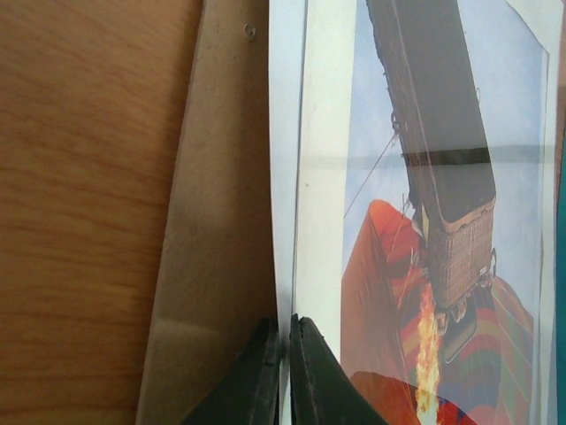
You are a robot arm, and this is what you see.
Q1. Which lies at a shorter distance from the camera: the spot at pixel (326, 133) or the spot at pixel (201, 319)?
A1. Closer: the spot at pixel (201, 319)

Q2. Report the depth value at the spot at pixel (436, 388). A rough figure will do.
A2. Close to 7 inches.

Q3. How much distance separates the camera from the spot at pixel (505, 189)? A rough figure will do.
A3. Estimated at 9 inches.

Q4. Tell me the distance from the camera to the spot at pixel (172, 347). A rough figure will do.
A4. Somewhere near 3 inches.

Q5. distance from the spot at pixel (505, 189) to the spot at pixel (44, 362)? A rough figure will do.
A5. They're about 10 inches apart.

